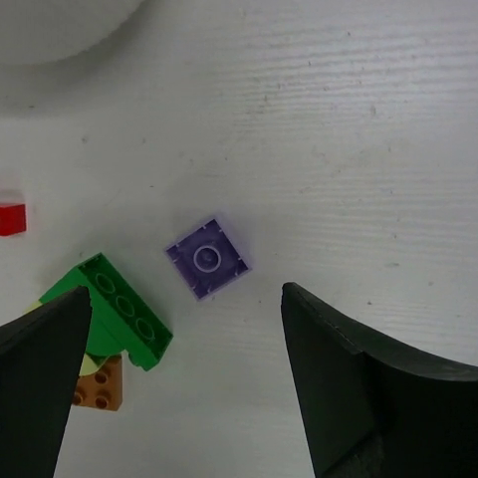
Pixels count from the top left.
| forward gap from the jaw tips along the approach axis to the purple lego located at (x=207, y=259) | 0.03 meters |
